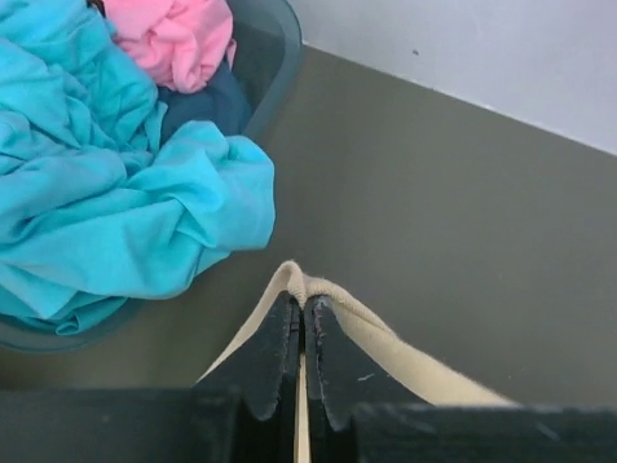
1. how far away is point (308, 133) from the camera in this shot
approx. 48.5 centimeters
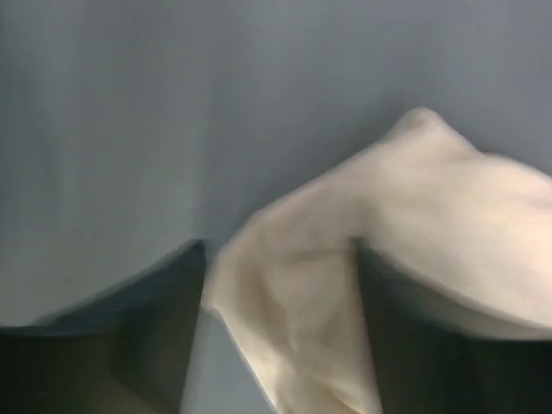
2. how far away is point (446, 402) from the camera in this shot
approx. 6.5 centimeters
